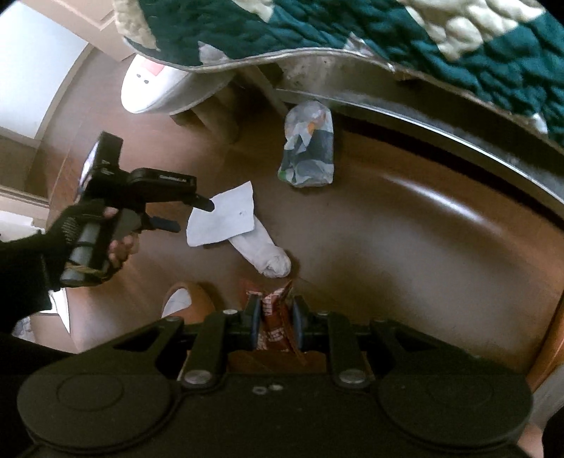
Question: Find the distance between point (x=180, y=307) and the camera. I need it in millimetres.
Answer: Around 393 millimeters.

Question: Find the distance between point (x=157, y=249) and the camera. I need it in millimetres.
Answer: Around 504 millimeters.

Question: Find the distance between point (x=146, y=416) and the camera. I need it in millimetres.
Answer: Around 39 millimeters.

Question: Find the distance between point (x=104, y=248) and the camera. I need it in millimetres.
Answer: Around 256 millimeters.

